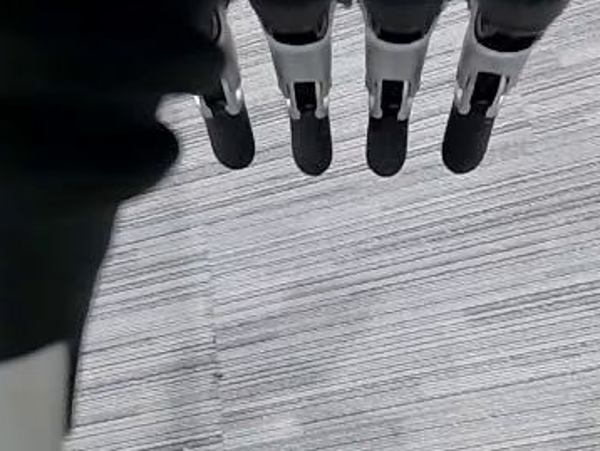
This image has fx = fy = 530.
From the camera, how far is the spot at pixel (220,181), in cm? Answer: 72.8 centimetres
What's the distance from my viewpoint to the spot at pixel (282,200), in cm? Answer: 68.5 centimetres
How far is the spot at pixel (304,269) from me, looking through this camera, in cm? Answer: 64.4 centimetres
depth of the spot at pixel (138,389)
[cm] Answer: 65.9 centimetres
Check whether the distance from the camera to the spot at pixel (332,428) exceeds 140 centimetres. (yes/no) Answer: no
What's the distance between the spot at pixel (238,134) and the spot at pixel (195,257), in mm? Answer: 542 millimetres
